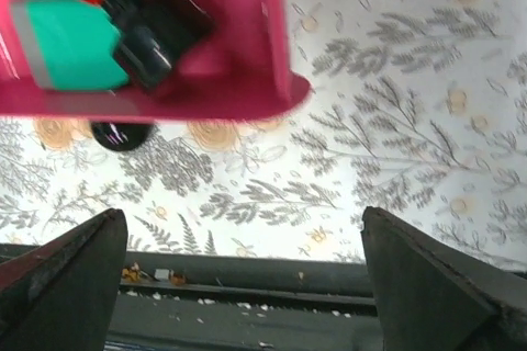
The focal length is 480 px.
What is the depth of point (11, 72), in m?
0.253
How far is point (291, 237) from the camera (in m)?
0.350
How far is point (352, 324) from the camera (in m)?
0.355
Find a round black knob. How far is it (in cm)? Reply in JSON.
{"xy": [120, 136], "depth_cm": 21.6}
